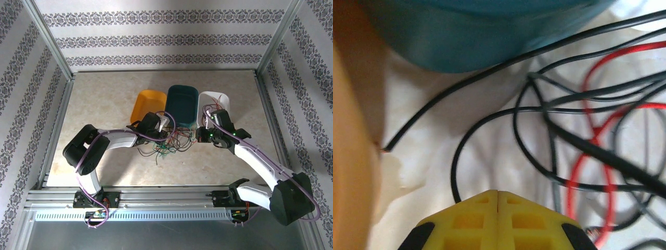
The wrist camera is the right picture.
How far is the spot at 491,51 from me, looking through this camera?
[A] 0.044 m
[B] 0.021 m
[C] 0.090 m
C

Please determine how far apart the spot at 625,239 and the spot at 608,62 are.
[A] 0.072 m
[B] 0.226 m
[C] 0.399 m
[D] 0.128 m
D

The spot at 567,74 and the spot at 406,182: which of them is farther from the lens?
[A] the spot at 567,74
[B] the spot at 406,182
A

